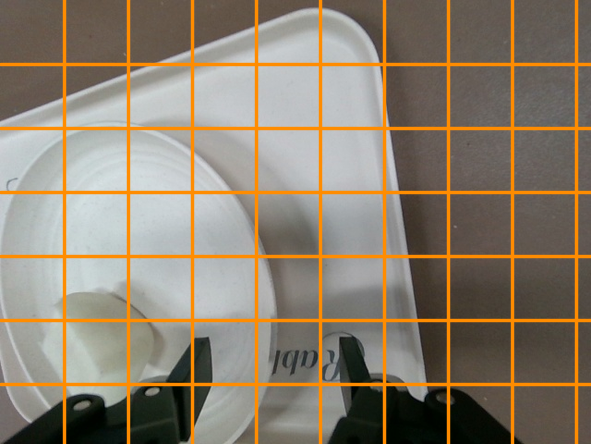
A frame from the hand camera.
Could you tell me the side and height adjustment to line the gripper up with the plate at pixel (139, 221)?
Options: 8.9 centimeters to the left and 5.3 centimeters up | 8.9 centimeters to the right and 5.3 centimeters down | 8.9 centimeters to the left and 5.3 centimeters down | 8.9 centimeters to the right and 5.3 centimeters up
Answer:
8.9 centimeters to the left and 5.3 centimeters up
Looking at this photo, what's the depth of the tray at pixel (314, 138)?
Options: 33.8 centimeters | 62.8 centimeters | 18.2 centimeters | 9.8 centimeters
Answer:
18.2 centimeters
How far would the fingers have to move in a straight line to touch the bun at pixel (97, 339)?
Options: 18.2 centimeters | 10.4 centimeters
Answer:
10.4 centimeters
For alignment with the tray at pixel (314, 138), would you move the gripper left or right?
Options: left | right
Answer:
right
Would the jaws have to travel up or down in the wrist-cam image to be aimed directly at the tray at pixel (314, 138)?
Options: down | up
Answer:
up
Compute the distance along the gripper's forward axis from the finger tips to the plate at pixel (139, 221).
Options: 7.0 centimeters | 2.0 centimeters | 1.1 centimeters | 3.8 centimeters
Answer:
7.0 centimeters
